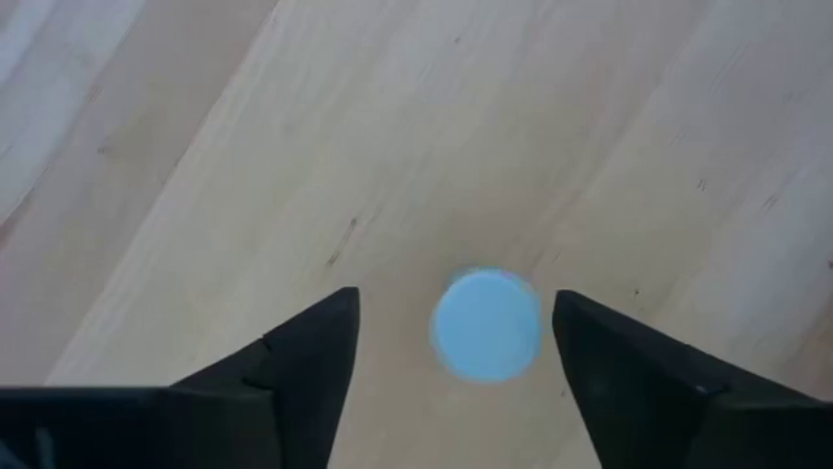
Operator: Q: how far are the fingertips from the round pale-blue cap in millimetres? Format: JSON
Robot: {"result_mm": 12}
